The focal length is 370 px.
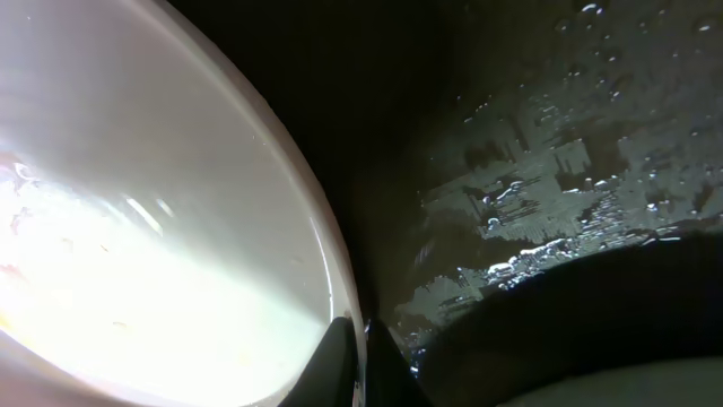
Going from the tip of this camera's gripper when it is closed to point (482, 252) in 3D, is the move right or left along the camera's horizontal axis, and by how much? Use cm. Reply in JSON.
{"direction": "right", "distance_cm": 2.8}

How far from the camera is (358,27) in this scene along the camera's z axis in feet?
0.220

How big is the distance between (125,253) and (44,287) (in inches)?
1.58

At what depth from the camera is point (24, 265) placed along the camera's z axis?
128 millimetres

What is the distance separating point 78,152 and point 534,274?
0.425 ft

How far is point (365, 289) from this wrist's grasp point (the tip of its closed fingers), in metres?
0.013

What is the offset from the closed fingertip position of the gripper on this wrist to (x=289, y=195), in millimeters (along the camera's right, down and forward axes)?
(-18, -37, 5)

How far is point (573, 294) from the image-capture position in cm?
8.3

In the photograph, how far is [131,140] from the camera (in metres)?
0.104

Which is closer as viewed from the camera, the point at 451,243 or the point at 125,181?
the point at 451,243

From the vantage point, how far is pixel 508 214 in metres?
0.076

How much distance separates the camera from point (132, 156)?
0.106 meters

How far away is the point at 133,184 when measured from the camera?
11.0cm

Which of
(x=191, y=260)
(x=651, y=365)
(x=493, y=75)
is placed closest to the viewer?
(x=493, y=75)

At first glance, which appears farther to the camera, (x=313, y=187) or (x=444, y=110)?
(x=313, y=187)

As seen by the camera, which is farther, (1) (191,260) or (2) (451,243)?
(1) (191,260)

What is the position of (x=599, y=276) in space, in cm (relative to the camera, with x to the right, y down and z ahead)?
(5.3, 1.6, 8.0)

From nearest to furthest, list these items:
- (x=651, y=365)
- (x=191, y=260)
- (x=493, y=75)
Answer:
(x=493, y=75)
(x=651, y=365)
(x=191, y=260)

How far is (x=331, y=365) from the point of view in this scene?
67 mm

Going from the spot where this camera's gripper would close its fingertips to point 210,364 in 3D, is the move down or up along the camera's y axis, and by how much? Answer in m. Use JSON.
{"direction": "down", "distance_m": 0.022}

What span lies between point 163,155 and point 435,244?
0.080 meters

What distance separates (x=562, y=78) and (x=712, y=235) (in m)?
0.044

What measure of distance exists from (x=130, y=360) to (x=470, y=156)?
142 mm

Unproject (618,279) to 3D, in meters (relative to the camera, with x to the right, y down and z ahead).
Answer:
(0.057, 0.017, 0.080)

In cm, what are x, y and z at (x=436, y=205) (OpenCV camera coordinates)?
(1.7, 0.1, 7.8)

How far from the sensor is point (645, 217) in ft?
0.233
